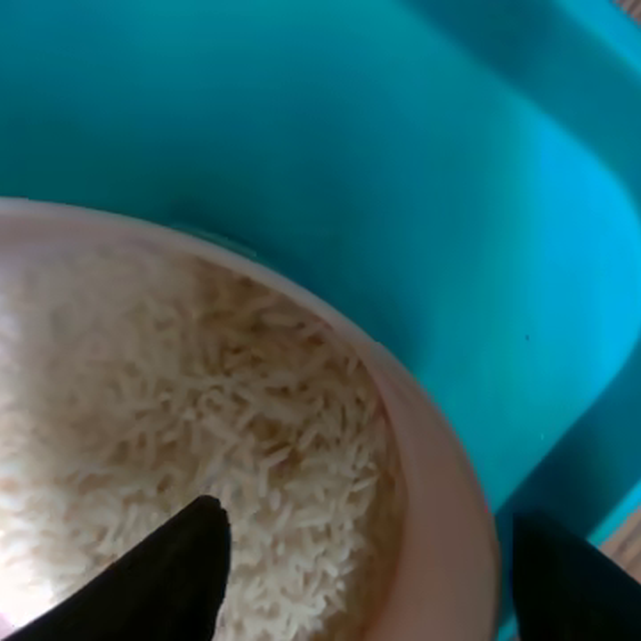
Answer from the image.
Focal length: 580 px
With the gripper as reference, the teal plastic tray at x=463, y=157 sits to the right.
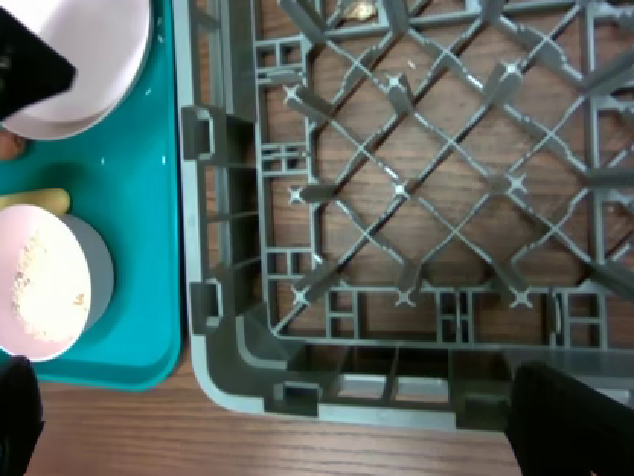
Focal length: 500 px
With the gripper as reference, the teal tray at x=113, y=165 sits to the left.
